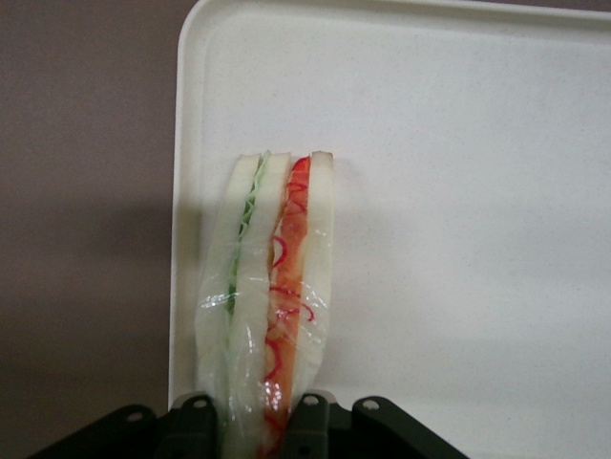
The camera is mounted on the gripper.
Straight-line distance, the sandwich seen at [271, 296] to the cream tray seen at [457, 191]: 5.2 in.
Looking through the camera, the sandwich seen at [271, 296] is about 5.0 in away.
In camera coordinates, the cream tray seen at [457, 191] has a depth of 8.1 in.
